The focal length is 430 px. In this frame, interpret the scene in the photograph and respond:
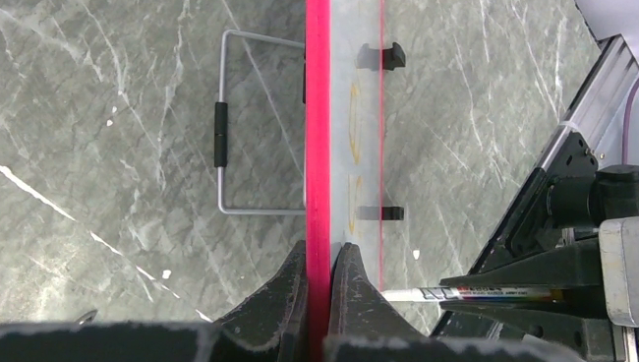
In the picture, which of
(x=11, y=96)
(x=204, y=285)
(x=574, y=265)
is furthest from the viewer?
(x=204, y=285)

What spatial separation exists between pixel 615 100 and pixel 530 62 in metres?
0.19

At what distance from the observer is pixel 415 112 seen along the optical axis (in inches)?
17.52

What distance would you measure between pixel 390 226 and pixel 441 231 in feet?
0.23

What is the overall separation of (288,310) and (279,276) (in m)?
0.02

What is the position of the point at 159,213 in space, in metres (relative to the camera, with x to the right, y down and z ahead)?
(-0.123, 0.026, 0.336)

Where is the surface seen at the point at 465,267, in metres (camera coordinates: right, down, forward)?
(0.166, 0.098, 0.468)

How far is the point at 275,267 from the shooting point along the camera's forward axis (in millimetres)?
374

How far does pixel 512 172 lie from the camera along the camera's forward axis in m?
0.51

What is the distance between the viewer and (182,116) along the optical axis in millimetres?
347

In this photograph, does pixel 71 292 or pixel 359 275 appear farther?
pixel 71 292

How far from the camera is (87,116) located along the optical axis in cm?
31.9

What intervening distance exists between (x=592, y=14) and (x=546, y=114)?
198 mm

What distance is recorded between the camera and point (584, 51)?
576 mm

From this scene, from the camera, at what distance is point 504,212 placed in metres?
0.50

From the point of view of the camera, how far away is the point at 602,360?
0.622ft

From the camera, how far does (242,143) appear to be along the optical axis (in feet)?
1.20

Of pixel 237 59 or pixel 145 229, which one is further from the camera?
pixel 237 59

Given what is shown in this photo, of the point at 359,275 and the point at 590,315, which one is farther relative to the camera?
the point at 590,315

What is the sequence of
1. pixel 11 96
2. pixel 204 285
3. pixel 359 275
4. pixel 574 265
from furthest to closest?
pixel 204 285
pixel 11 96
pixel 574 265
pixel 359 275

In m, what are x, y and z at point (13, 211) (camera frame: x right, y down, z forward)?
(-0.207, 0.021, 0.297)

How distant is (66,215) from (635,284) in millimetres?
339

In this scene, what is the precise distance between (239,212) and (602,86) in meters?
0.55
